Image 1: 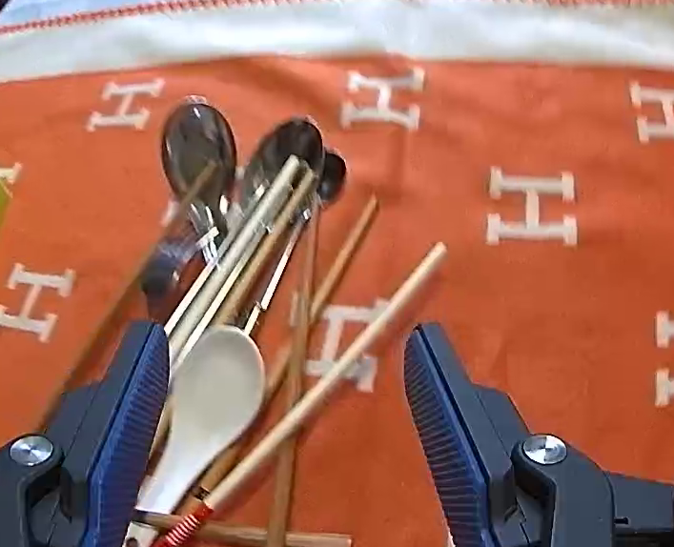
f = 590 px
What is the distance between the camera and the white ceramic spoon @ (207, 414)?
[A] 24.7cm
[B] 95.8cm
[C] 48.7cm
[A]
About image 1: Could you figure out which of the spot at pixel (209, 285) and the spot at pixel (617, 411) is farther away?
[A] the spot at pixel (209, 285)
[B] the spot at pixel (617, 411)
[A]
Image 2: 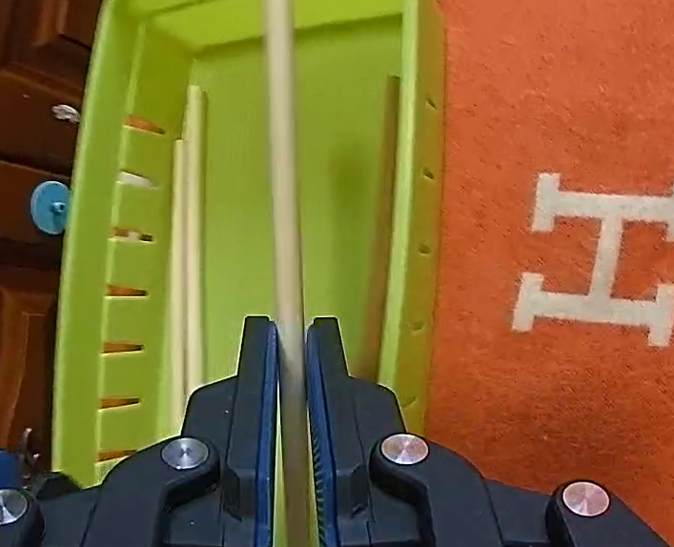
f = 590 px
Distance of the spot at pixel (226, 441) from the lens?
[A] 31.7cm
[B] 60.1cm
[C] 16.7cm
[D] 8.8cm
[D]
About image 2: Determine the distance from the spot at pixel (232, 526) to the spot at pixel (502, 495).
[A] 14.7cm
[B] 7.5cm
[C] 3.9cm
[C]
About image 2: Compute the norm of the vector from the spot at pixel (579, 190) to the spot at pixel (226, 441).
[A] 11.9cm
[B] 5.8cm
[A]
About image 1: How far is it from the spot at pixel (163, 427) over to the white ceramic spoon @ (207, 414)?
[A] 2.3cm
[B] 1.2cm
[A]
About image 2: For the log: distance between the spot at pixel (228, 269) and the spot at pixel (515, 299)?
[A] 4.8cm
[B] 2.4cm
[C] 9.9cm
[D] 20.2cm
[C]
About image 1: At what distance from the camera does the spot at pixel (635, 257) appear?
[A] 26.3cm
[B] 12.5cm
[A]
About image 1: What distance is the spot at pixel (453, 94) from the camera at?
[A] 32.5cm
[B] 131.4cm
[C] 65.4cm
[A]
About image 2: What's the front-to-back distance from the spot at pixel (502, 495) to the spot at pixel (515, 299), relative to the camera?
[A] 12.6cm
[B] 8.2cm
[B]
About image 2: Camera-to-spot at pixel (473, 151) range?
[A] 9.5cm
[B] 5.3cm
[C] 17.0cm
[C]
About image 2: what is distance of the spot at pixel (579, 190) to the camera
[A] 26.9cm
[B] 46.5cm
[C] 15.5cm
[C]
